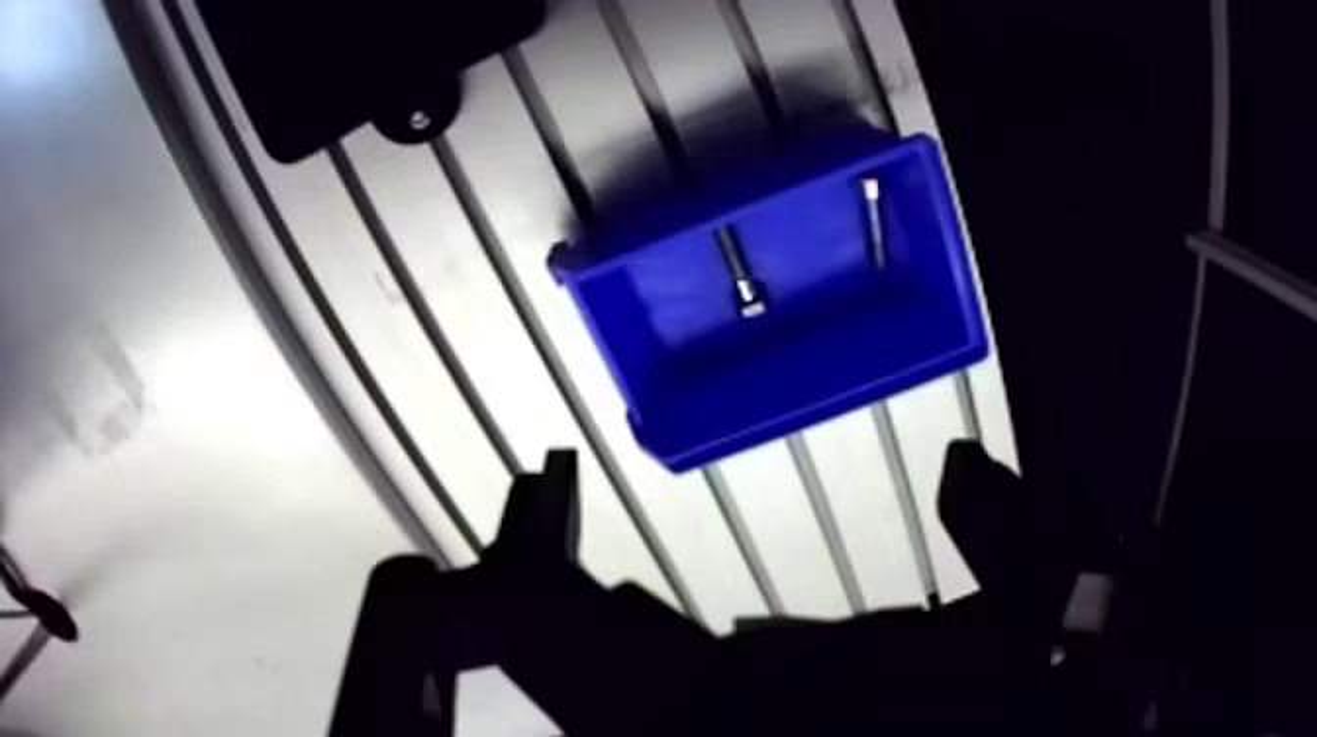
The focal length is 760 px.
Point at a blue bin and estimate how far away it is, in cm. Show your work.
Pixel: (824, 373)
Edges: (724, 159), (824, 421)
Size in pixels = √((824 - 724)² + (421 - 159)²) = 280 px
Real size ≈ 12.9 cm
Distance from the camera = focal length × real size / size in pixels = 760 × 12.9 / 280 = 35.0 cm
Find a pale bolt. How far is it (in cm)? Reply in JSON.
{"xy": [873, 208], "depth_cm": 33.3}
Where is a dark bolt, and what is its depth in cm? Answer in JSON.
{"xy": [739, 271], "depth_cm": 35.1}
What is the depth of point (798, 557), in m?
0.440
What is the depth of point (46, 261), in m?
0.353
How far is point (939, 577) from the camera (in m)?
0.450
